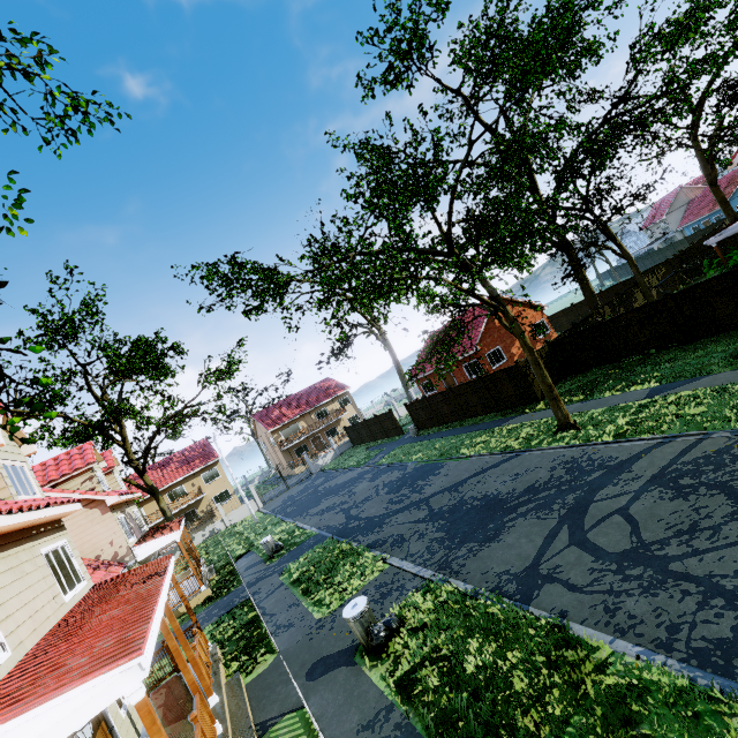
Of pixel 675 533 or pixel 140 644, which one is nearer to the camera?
pixel 140 644

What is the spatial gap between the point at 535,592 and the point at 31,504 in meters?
10.9

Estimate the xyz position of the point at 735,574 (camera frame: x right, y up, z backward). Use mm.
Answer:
(5740, -3227, -5785)

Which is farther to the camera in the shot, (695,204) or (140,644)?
(695,204)

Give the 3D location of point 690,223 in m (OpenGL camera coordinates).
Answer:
(45.85, 20.83, -52.69)

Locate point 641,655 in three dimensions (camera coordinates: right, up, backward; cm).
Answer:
(400, -420, -541)

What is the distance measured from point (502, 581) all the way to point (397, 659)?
9.25 ft

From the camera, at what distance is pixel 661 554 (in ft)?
22.5

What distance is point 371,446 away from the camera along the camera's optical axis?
120 feet

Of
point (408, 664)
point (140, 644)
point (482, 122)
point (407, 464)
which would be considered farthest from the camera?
point (482, 122)

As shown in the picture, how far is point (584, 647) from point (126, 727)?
10135 millimetres

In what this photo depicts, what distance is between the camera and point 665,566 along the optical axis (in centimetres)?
656

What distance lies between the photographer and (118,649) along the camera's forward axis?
5.28 meters

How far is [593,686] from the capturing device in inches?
209

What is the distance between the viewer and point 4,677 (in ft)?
18.4

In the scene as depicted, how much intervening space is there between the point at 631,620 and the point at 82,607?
11.2m

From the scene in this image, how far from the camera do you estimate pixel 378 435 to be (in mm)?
36625

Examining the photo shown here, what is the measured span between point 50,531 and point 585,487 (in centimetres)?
1455

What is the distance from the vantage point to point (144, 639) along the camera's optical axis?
5281mm

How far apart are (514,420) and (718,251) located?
15349 millimetres

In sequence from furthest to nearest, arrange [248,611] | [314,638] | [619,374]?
[619,374]
[248,611]
[314,638]

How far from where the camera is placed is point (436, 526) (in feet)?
41.9

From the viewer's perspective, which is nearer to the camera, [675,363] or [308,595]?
[308,595]
